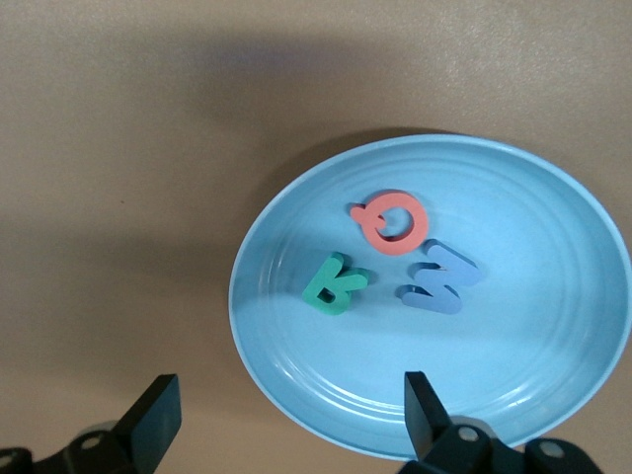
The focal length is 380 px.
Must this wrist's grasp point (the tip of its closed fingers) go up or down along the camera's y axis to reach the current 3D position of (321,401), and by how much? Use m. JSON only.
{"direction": "down", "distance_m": 0.042}

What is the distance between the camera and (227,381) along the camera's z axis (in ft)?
0.85

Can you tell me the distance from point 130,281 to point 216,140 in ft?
0.36

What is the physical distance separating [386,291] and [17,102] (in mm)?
219

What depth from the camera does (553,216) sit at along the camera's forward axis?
176mm

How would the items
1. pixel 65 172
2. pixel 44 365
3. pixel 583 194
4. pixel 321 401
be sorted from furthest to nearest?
pixel 44 365, pixel 321 401, pixel 65 172, pixel 583 194

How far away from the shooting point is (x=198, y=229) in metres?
0.21

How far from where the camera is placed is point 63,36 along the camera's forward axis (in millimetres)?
181

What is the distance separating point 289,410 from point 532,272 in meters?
0.16

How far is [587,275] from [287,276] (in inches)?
5.86

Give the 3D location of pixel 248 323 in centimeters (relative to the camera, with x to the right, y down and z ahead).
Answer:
(-3.9, 4.8, 21.4)

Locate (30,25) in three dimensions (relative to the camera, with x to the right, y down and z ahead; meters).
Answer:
(-0.137, -0.102, 0.181)

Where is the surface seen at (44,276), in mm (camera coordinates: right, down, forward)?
(-175, 25, 242)

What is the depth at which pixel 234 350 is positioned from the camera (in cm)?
24.6

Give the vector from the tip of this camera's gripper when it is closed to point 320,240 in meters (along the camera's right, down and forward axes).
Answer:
(0.012, -0.059, 0.038)

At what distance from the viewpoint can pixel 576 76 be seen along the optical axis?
0.526 feet

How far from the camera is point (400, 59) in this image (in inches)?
6.55

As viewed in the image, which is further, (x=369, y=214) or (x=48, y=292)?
(x=48, y=292)

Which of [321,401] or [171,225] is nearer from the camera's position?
[171,225]

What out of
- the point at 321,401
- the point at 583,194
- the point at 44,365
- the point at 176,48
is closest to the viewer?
the point at 583,194

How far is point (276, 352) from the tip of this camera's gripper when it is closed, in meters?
0.07

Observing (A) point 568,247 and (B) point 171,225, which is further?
(B) point 171,225

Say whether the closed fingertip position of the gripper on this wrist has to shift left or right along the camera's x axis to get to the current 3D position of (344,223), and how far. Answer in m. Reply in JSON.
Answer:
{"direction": "right", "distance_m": 0.024}

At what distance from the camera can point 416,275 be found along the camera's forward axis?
0.647 feet

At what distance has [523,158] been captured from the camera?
15.5 centimetres

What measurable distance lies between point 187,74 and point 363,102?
85mm

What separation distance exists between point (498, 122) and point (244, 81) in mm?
118
